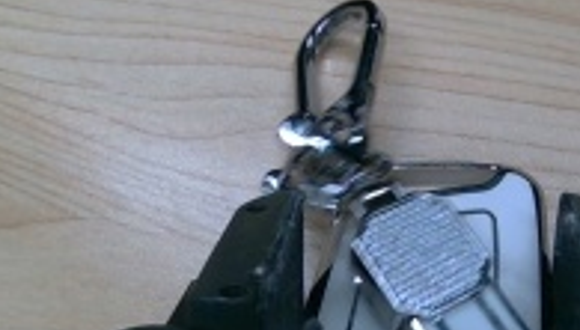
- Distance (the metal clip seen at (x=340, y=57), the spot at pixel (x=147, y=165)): 47 mm
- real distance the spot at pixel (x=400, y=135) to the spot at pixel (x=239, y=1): 52 mm
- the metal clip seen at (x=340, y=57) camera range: 145 mm
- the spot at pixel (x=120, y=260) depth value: 127 mm
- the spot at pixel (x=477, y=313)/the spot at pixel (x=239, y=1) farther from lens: The spot at pixel (x=239, y=1)
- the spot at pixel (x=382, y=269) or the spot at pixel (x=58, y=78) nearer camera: The spot at pixel (x=382, y=269)
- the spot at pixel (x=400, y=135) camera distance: 134 mm
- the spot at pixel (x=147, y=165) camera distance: 137 mm
